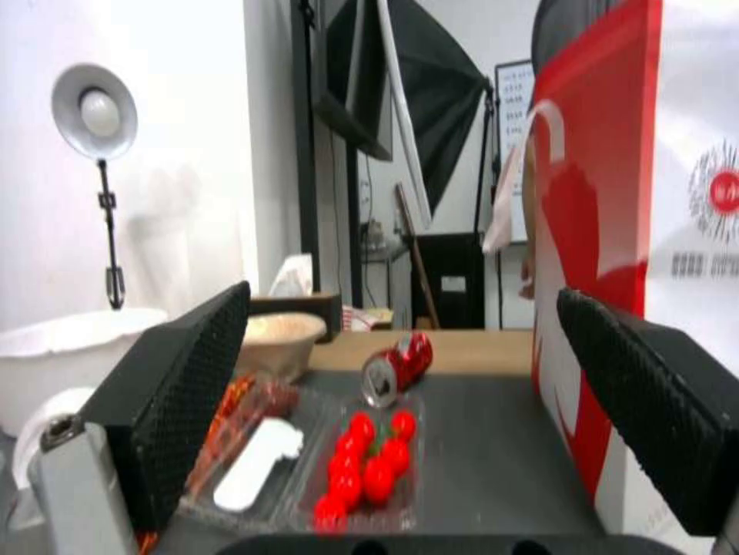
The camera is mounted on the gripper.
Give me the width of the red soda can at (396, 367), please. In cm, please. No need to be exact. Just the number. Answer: 7
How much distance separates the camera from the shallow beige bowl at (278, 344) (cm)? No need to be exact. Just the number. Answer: 54
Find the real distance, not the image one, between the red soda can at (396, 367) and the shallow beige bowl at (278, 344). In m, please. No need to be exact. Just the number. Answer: 0.17
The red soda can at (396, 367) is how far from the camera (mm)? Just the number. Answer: 514
